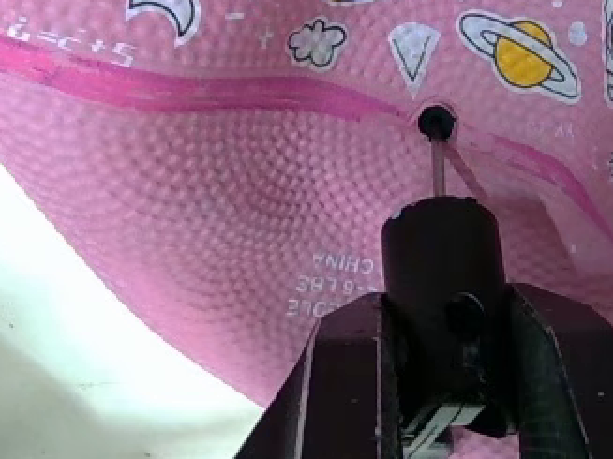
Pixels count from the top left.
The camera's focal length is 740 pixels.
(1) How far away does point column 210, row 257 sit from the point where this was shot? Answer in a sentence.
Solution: It's roughly 11.0 centimeters from the lens.
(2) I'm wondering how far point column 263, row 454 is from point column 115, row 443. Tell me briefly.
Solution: About 11.4 centimeters, straight-line.
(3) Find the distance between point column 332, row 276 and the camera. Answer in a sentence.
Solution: That's 11.7 centimeters.
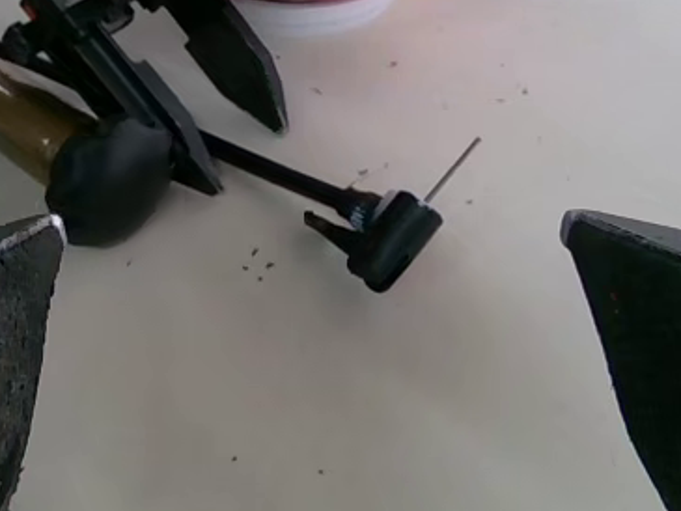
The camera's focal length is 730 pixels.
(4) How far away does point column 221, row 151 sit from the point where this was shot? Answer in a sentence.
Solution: It's roughly 26.7 centimeters from the lens.
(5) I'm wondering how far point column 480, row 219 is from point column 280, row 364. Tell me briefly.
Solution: About 9.1 centimeters, straight-line.
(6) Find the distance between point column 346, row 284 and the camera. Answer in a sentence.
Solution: That's 23.5 centimeters.
